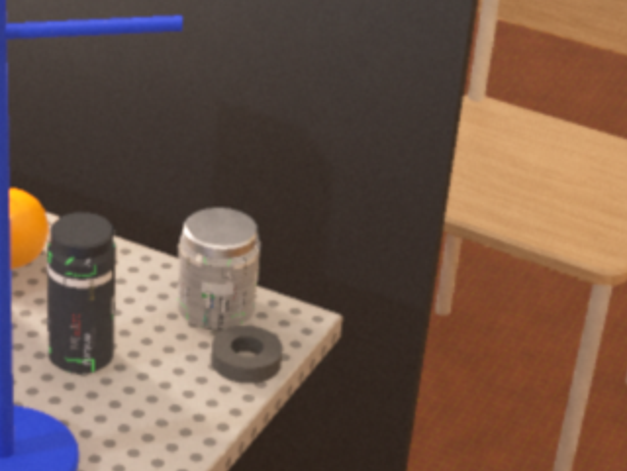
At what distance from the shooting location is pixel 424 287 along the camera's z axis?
1.889 meters

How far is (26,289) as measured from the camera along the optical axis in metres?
1.641

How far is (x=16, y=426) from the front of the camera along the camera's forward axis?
1.438 meters

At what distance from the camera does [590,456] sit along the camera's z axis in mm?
2849

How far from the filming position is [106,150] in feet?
6.575

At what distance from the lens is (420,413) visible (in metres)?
2.906

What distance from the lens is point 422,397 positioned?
9.660 ft

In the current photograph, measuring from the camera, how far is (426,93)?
1.770 meters

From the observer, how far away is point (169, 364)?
1558 mm
